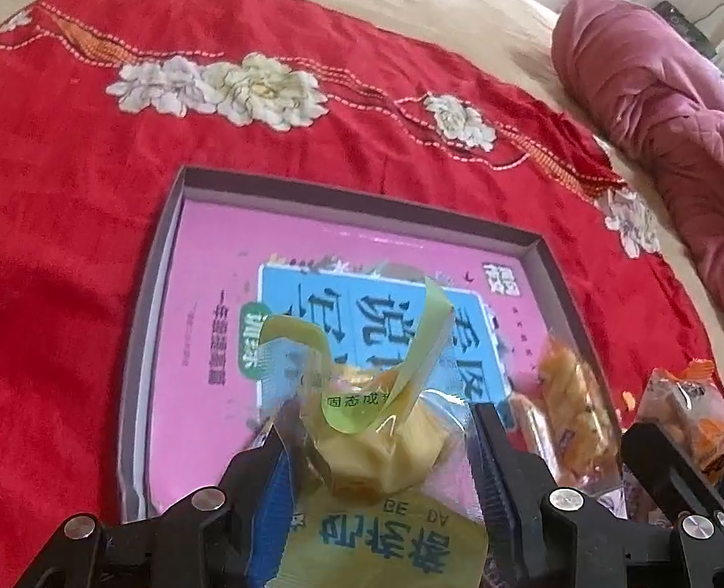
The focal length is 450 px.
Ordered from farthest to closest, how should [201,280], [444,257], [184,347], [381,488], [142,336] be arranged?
1. [444,257]
2. [201,280]
3. [184,347]
4. [142,336]
5. [381,488]

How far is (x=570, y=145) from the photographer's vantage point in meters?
0.510

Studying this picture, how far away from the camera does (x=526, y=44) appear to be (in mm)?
852

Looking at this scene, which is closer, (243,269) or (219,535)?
(219,535)

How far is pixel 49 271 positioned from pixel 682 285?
2.090 feet

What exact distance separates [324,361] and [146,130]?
288 millimetres

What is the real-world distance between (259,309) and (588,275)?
0.306m

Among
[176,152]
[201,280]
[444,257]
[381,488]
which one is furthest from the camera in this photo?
[444,257]

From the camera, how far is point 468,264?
0.353 m

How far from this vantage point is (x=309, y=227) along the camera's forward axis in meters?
0.315

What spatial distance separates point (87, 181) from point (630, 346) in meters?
0.460

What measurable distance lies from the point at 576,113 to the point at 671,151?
0.191 metres

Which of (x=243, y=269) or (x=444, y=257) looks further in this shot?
(x=444, y=257)

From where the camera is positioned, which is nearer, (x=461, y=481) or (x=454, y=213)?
(x=461, y=481)

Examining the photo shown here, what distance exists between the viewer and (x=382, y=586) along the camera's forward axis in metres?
0.098

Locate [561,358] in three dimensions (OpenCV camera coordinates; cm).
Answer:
(13.1, 4.2, 27.4)

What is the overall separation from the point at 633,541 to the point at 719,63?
12.694ft

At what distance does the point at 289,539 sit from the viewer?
0.340 feet

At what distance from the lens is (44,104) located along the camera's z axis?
28.0 cm

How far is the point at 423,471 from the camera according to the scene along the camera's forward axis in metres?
0.100

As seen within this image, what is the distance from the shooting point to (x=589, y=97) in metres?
0.676

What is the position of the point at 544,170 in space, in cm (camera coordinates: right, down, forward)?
(20.9, -14.3, 47.6)

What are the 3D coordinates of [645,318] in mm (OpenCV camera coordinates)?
(299, 25, 408)
